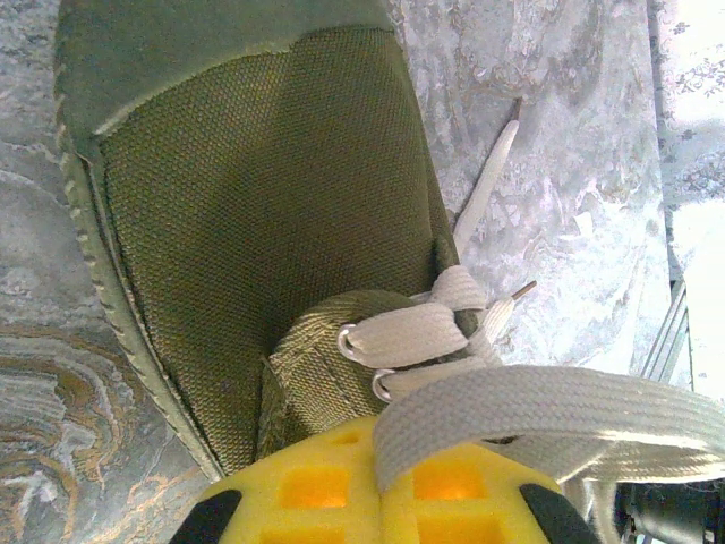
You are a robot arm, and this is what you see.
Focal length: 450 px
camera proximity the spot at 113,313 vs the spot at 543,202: The spot at 113,313.
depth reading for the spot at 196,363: 8.9 cm.
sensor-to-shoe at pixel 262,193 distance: 9.8 cm.
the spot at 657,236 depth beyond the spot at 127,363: 36.9 cm.
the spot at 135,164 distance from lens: 8.0 cm.
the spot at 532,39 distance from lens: 25.8 cm.
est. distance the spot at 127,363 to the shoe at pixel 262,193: 5.6 cm.
